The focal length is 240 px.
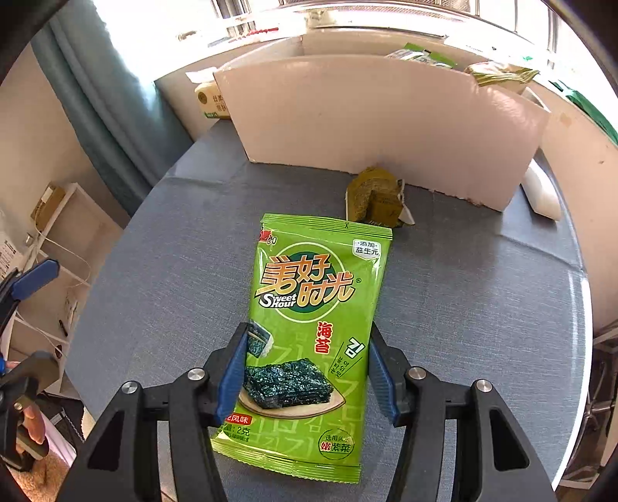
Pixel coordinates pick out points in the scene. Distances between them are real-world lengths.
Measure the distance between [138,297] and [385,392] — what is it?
0.230 metres

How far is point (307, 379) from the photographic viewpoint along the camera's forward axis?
0.095 m

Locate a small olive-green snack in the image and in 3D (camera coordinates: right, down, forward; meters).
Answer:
(377, 199), at (0.053, -0.049, 0.162)

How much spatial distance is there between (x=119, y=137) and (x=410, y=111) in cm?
67.5

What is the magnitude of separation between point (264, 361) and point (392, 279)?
0.107 meters

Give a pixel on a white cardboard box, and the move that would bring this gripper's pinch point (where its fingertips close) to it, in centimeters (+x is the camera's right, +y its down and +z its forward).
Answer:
(386, 124), offset (6.8, -15.6, 3.5)

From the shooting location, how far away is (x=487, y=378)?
0.114 metres

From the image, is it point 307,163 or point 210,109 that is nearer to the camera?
point 307,163

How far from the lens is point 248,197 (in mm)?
226

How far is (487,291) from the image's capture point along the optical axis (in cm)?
14.2

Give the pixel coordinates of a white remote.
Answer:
(541, 191)

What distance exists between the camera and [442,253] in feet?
0.536

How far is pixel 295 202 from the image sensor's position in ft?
0.694

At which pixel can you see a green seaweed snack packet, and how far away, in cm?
(313, 332), 10.4 cm

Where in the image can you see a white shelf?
(50, 247)

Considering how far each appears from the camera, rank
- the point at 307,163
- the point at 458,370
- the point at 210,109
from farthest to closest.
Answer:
the point at 210,109
the point at 307,163
the point at 458,370

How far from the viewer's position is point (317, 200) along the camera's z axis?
208 mm

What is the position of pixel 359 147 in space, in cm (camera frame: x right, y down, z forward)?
(5.1, -11.2, 19.9)

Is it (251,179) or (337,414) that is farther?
(251,179)

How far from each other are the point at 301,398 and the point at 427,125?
206mm

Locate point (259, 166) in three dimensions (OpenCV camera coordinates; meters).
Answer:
(-0.051, -0.114, 0.249)

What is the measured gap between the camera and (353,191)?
17.2 cm
